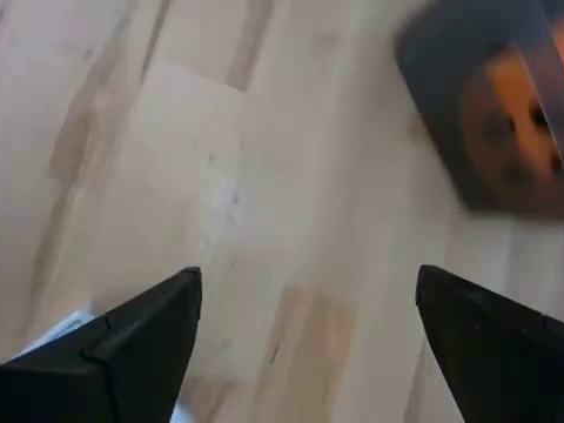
**Question:** Compare the depth of pixel [25, 334] and pixel [382, 264]; which is closer to the camera?
**Answer:** Pixel [25, 334].

**Question:** Can you tell how far pixel [232, 361] is from the camera? Answer in centimeters.
**Answer:** 16.9 centimetres.

**Question:** How much is the distance from pixel [283, 319] to pixel [232, 361]? Answer in centimeters.
**Answer:** 3.0 centimetres.

**Question:** I want to know how far pixel [7, 19] is from the camera. Answer in centimeters.
**Answer:** 14.1 centimetres.

**Question:** How far from the camera would you say pixel [118, 186] is? Answer in centimeters.
**Answer:** 15.4 centimetres.

